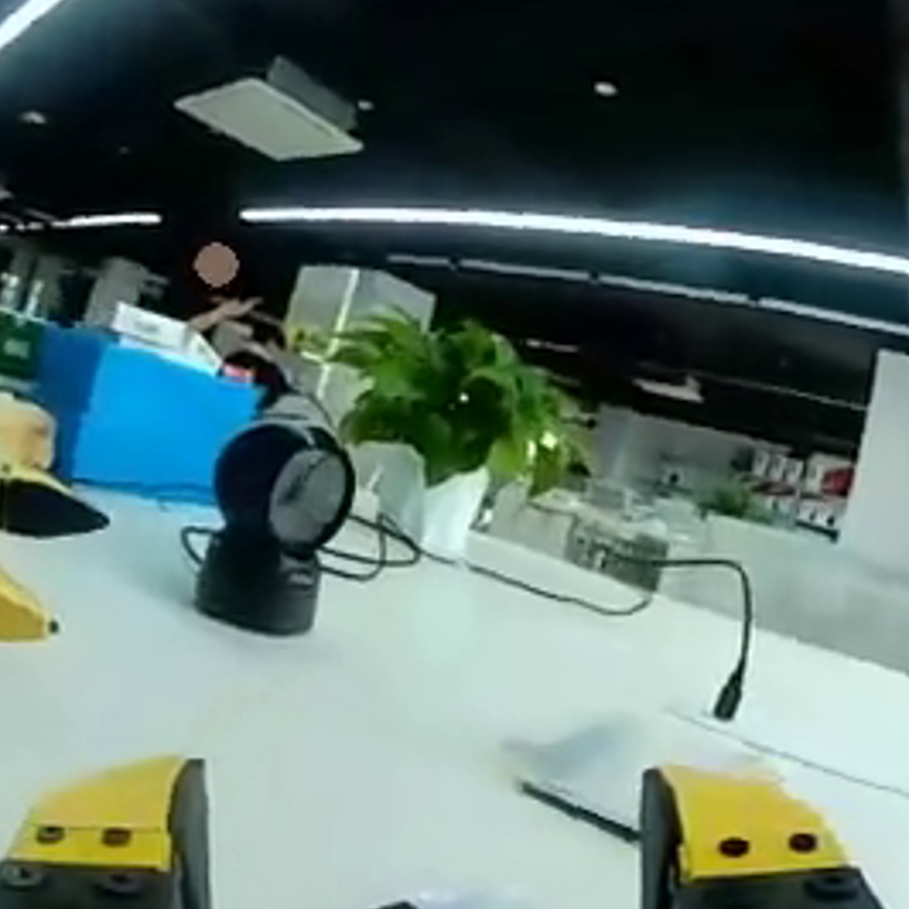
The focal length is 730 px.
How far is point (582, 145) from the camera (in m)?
3.68
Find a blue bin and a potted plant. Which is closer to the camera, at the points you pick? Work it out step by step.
Blue bin: at (145, 422), depth ≈ 69.0 cm
Potted plant: at (456, 394), depth ≈ 92.1 cm
Depths: 69.0 < 92.1
Answer: blue bin
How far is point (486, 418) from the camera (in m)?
0.92
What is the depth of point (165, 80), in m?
4.00
